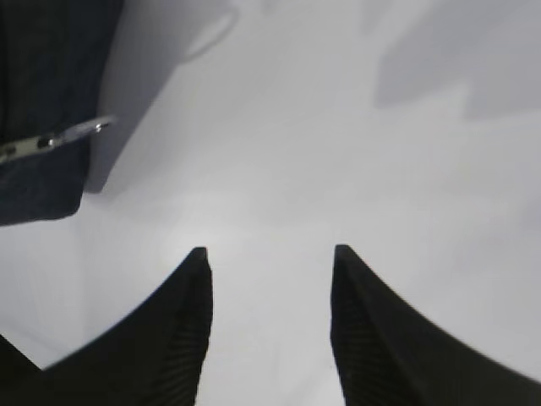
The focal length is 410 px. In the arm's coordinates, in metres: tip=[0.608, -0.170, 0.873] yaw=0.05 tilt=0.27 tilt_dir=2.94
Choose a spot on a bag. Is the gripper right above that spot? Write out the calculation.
Bag: pixel (46, 93)
Where the gripper would land: (311, 179)
Gap right in the picture ≈ -0.105 m
Gap up in the picture ≈ 0.042 m
Picture right, in the arm's axes = (cos(yaw), sin(yaw)) = (cos(0.05), sin(0.05)) = (0.999, 0.050)
Picture up, in the arm's axes = (-sin(yaw), cos(yaw)) = (-0.050, 0.999)
Move = gap right · picture right + gap up · picture up = -0.105 · (0.999, 0.050) + 0.042 · (-0.050, 0.999) = (-0.107, 0.037) m
New position = tip + move = (0.608, -0.170) + (-0.107, 0.037) = (0.501, -0.133) m
Length of the move = √((-0.107)² + 0.037²) = 0.113 m
Lined up (within 0.02 m)? 0.113 ≥ 0.02, so no
